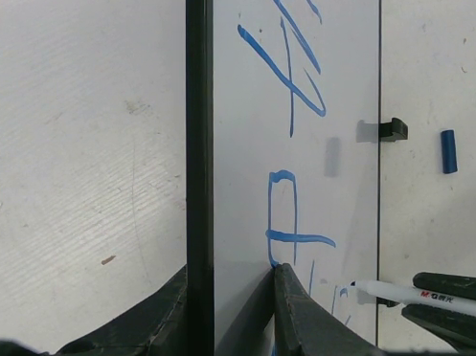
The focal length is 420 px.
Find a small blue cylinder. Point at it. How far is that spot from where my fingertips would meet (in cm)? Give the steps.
Where the fingertips would meet: pixel (239, 270), depth ≈ 14.9 cm
Small blue cylinder: pixel (448, 141), depth ≈ 39.7 cm
Forward = object depth - fingertip depth = 39.7 - 14.9 = 24.8 cm
Right of the fingertips ≈ 19.3 cm
Down from the fingertips ≈ -9.6 cm
Straight-line distance = √(forward² + right² + down²) = √(24.8² + 19.3² + (-9.6)²) = 32.9 cm
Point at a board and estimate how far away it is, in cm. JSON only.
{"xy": [296, 35], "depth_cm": 16.4}
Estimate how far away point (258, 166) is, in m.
0.13
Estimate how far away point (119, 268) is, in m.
0.35
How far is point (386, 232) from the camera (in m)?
0.39
